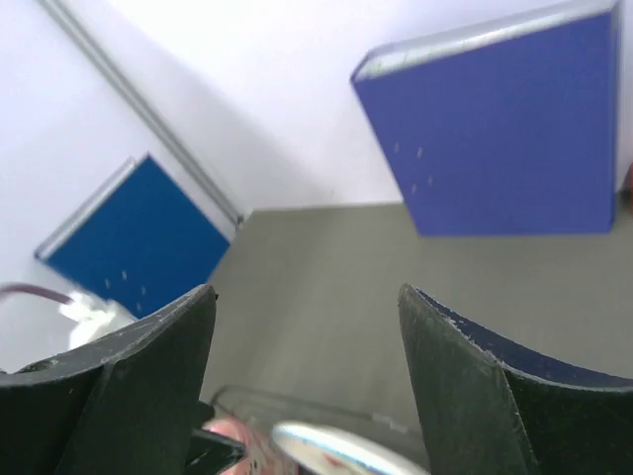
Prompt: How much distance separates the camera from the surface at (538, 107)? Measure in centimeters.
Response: 44.2 cm

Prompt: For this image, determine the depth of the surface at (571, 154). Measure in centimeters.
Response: 47.1 cm

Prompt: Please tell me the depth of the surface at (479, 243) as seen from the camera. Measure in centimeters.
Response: 63.1 cm

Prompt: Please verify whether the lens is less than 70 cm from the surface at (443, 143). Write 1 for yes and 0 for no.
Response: 1

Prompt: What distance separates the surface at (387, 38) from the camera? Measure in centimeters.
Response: 54.3 cm

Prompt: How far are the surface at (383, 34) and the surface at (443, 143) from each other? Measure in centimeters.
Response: 17.7 cm

